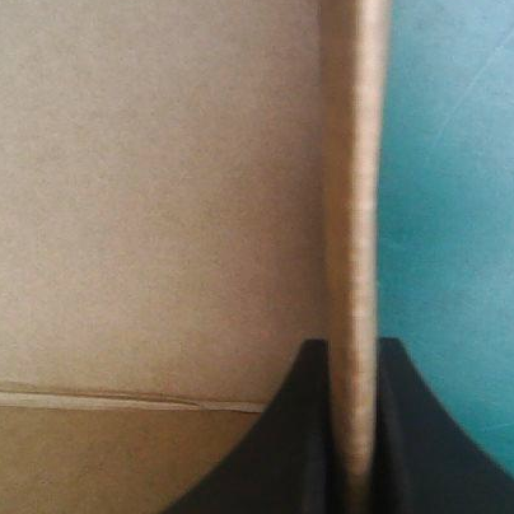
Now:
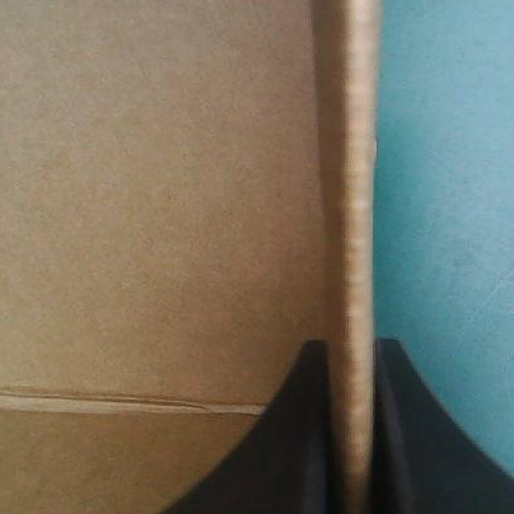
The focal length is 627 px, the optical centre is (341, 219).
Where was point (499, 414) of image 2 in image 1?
[494, 258]
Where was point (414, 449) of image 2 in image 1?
on the gripper
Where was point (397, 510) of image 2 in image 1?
on the gripper
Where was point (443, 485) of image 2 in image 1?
on the gripper
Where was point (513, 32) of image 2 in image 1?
out of view
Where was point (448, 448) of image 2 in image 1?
on the gripper
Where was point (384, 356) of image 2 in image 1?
on the gripper
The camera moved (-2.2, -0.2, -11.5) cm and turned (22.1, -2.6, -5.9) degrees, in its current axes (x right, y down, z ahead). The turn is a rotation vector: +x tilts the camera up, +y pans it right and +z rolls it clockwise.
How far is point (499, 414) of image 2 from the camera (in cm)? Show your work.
In image 1: (494, 258)
Lens distortion: small
With the camera's turn undone = (494, 258) rotated by (-22.1, 2.6, 5.9) degrees = (525, 542)
Disparity in y = 542 − 414 = 128 px
Pixels from centre = 542 − 219 = 323 px
Depth = (focal length × move down − pixels from centre × move ahead) ÷ disparity = (627 × (-0.2) − 323 × (-11.5)) ÷ 128 = (-125.4 − (-3714.5)) ÷ 128 = 3589.1 ÷ 128 = 28.0 cm
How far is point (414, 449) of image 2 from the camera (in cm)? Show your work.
In image 1: it moves with the camera, so can't triangulate
Depth ≈ 8.1 cm
